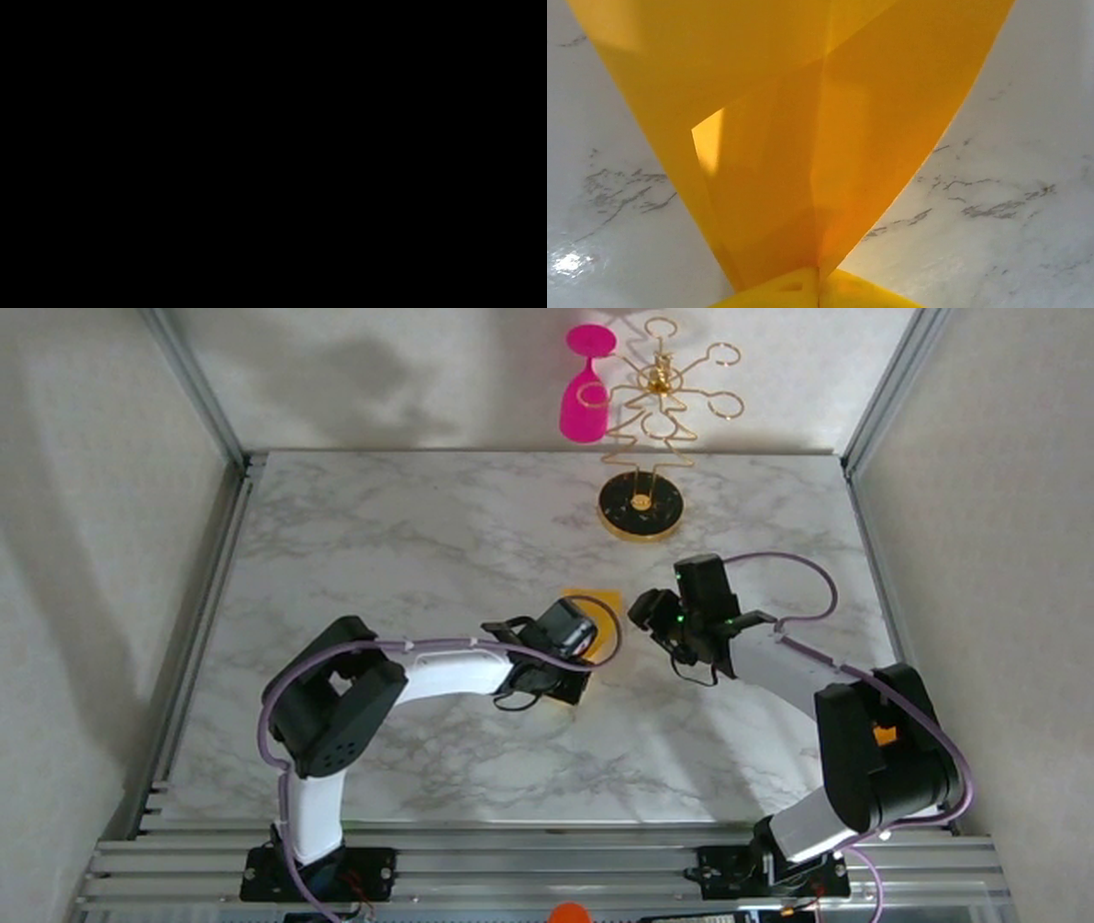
You're looking through the wrist camera. How would you move to aim straight at the sheet @ (800, 94)? [inches] Return JSON. Positive means right and down.
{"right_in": -0.2, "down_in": -1.8}
Along the approach direction, how far is the sheet @ (800, 94) past the fingertips? [inches] Return JSON.
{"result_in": 0.9}
